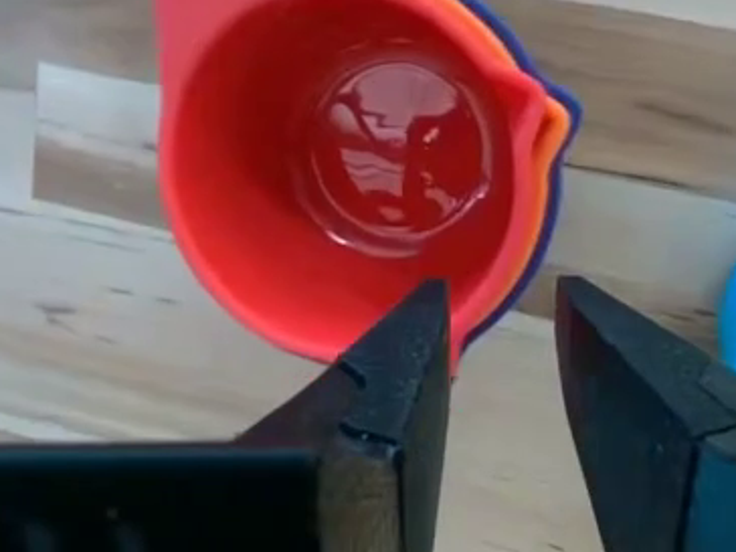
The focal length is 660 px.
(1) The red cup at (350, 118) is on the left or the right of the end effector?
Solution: In this image, the red cup at (350, 118) sits on the gripper's left.
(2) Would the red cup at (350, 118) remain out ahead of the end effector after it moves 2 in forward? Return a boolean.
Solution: True
